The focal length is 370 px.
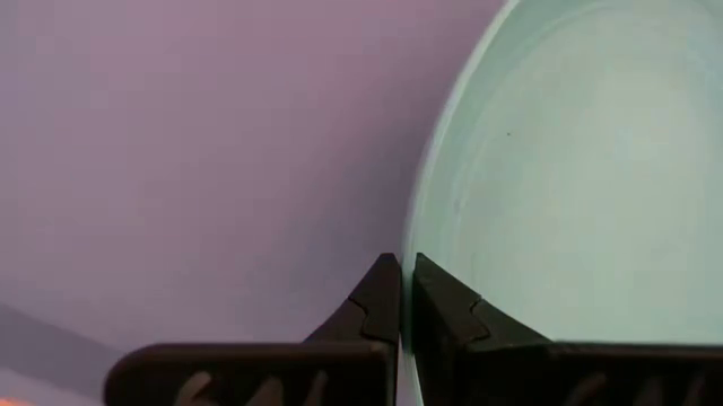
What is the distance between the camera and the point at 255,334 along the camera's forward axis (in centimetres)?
16.7

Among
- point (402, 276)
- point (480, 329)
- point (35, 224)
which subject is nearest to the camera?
point (480, 329)

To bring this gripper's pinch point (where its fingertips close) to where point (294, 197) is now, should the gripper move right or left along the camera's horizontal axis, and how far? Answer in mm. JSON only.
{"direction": "left", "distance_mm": 42}

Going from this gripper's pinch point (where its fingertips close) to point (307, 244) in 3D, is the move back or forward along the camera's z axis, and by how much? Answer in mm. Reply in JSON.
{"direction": "forward", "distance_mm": 61}

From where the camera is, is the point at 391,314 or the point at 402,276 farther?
the point at 402,276

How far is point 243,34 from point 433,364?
0.522ft

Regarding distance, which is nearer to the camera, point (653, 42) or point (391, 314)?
point (391, 314)

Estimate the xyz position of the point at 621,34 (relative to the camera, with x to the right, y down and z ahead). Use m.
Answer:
(0.090, -0.060, 0.126)

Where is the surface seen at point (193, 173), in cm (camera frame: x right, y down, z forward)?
(-7.4, -1.4, 15.9)

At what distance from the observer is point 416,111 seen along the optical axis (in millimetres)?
186

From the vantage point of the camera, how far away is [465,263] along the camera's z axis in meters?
0.12

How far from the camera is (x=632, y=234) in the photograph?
0.14 meters

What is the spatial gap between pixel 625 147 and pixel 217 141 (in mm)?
164

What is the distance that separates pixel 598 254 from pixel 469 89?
0.08 metres

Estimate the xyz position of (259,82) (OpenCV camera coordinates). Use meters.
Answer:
(-0.048, -0.056, 0.167)

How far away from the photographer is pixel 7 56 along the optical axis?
5.85 inches

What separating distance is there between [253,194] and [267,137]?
0.089 ft

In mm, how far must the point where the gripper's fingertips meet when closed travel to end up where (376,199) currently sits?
75

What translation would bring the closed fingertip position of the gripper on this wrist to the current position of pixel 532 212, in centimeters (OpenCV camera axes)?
(4.9, -1.6, 1.8)

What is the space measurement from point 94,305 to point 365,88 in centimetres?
15.5

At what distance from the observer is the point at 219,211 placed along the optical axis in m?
0.16

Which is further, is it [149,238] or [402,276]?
[149,238]

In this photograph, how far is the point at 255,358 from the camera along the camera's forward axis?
3.5 centimetres

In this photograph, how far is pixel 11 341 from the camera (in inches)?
5.45

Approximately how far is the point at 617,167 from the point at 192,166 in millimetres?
170

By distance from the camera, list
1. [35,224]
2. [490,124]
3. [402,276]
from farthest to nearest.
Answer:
1. [35,224]
2. [490,124]
3. [402,276]

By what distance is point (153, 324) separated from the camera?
0.518 feet
